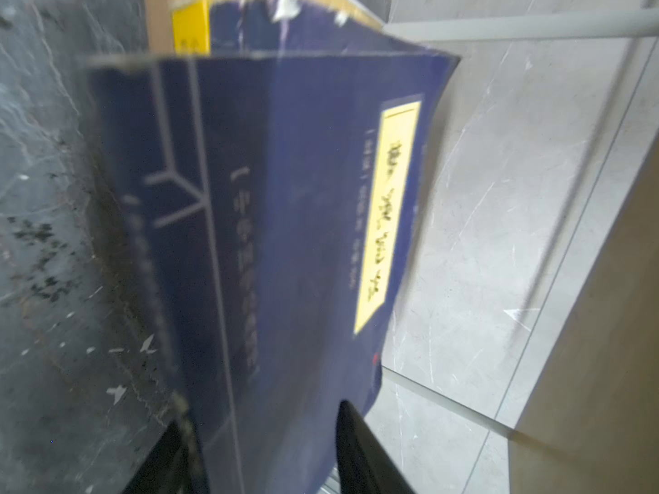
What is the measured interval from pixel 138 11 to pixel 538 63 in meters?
0.37

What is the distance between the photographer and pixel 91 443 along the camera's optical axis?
128 millimetres

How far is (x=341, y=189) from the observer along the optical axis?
95mm

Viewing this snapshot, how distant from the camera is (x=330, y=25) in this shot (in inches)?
3.16

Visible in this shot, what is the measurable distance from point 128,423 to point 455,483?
0.57 meters

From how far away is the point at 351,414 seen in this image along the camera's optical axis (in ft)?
0.29

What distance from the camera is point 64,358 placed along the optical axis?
0.349 ft

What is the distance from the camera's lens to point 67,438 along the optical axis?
0.380 ft

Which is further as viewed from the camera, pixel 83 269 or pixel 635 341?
pixel 635 341

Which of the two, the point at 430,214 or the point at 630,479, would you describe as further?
the point at 430,214

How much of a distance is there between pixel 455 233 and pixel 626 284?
23.5 cm

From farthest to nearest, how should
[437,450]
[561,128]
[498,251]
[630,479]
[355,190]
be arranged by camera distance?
[437,450], [498,251], [561,128], [630,479], [355,190]

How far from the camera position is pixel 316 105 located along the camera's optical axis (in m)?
0.07

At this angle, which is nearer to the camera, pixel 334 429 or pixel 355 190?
pixel 355 190

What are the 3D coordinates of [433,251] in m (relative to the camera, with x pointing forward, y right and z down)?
(0.439, 0.133, 0.004)

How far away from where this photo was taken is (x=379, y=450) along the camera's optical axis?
75 mm

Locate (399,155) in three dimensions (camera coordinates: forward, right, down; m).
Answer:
(0.123, 0.025, -0.033)

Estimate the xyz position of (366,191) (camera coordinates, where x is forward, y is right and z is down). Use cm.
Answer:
(10.9, 1.2, -1.8)

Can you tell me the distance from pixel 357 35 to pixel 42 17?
0.09 m

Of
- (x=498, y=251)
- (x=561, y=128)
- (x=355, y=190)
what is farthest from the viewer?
(x=498, y=251)

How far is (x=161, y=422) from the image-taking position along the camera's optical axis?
169mm

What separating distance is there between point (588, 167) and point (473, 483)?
45.5 cm

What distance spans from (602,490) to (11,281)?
0.26 meters
